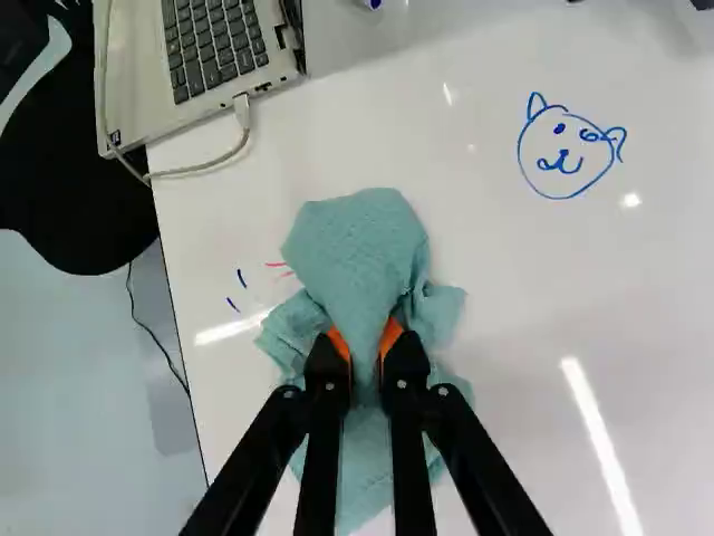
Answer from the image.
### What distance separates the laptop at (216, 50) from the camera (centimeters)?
That's 25.8 cm.

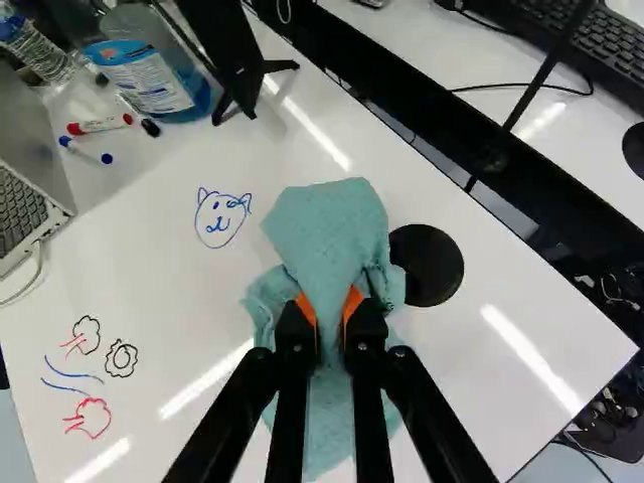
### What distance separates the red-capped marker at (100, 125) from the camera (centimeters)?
That's 37.8 cm.

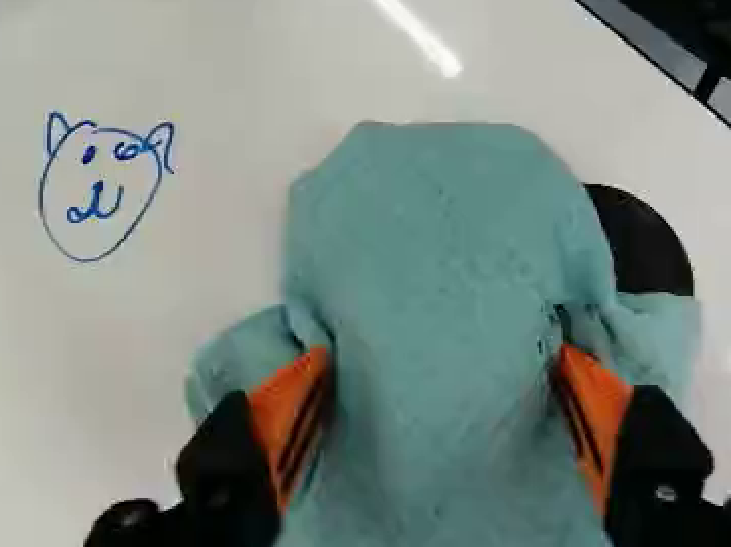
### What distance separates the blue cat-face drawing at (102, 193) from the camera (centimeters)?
That's 28.0 cm.

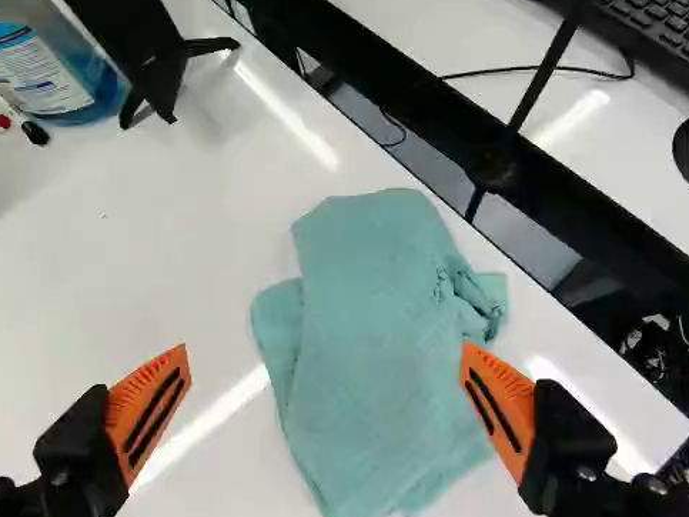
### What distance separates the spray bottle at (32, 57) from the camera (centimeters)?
That's 28.9 cm.

